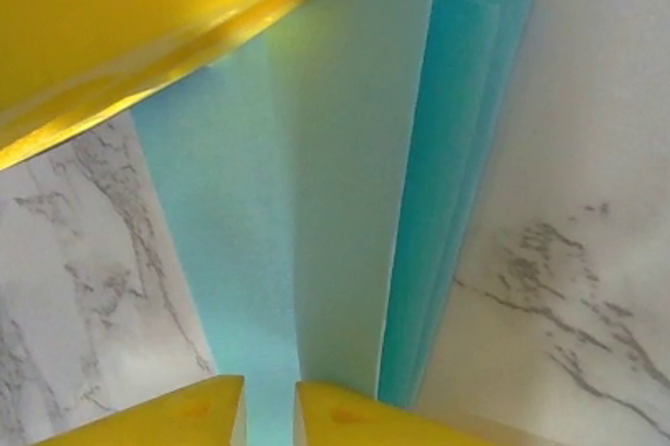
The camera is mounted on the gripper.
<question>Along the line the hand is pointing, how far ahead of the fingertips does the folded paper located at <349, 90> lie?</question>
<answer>8 mm</answer>
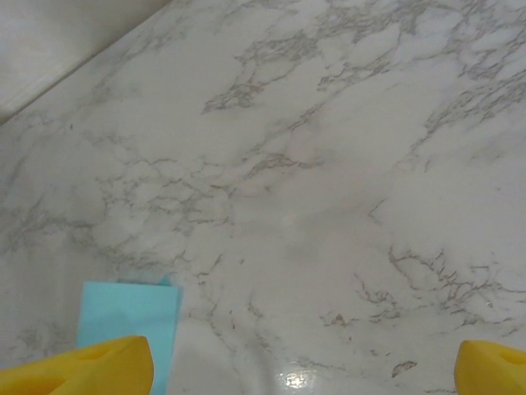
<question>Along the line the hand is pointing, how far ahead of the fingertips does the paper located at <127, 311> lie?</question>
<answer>177 mm</answer>
